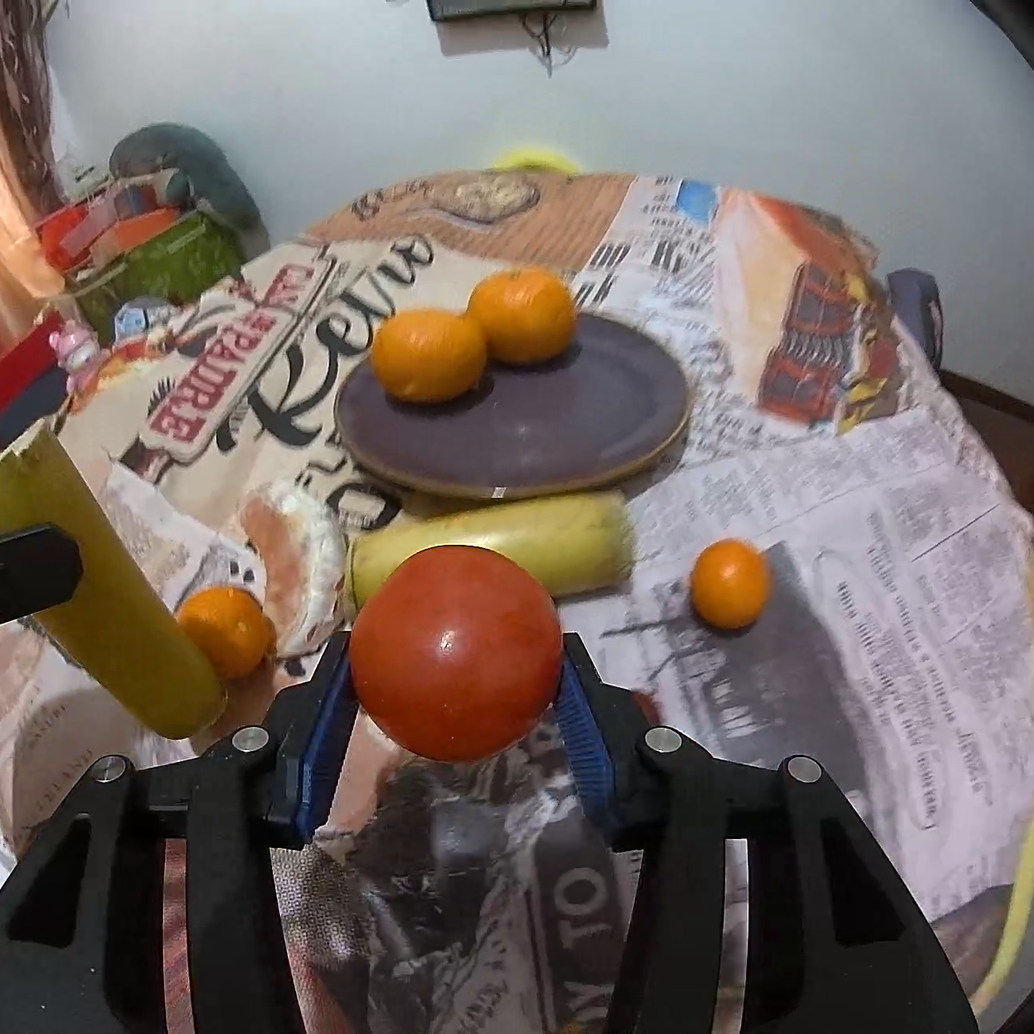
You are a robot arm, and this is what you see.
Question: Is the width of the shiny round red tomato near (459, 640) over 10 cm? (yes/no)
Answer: No

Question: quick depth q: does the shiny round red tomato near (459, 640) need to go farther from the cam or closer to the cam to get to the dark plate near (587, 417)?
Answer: farther

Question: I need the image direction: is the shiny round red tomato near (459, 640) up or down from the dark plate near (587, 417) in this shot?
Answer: down

